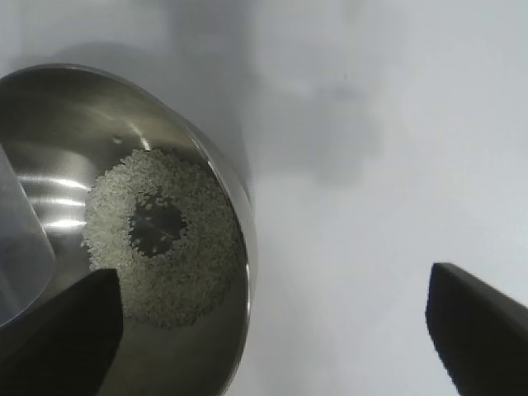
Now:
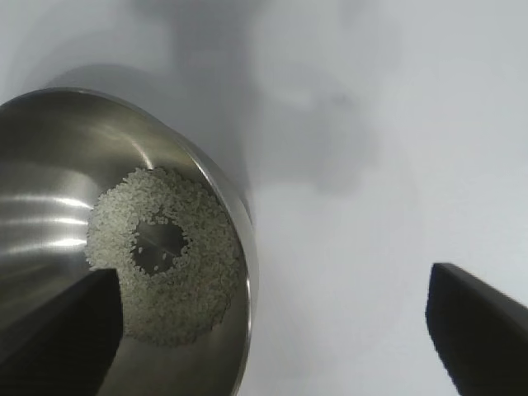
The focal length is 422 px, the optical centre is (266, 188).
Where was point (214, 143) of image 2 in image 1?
[212, 124]
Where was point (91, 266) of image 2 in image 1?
[89, 247]
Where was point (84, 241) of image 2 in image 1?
[82, 222]
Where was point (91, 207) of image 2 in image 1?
[89, 188]
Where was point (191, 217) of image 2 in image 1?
[190, 199]
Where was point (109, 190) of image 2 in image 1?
[106, 172]
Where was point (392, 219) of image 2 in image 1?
[392, 202]
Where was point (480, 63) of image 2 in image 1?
[486, 42]
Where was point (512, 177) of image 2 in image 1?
[516, 160]
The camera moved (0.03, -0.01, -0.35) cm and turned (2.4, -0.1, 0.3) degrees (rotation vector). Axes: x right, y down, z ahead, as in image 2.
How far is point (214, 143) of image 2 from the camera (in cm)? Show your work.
Same point in image 1: (212, 124)
Lens distortion: small
Corrected for the turn = (212, 124) rotated by (-2.4, 0.1, -0.3) degrees = (213, 142)
Parallax in x = 213 - 214 = -1 px, too small to triangulate
Depth by eye ≈ 28.9 cm
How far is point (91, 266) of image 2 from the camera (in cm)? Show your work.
Same point in image 1: (89, 247)
Lens distortion: small
Corrected for the turn = (89, 247) rotated by (-2.4, 0.1, -0.3) degrees = (89, 266)
Parallax in x = 89 - 91 = -2 px, too small to triangulate
Depth by eye ≈ 30.0 cm
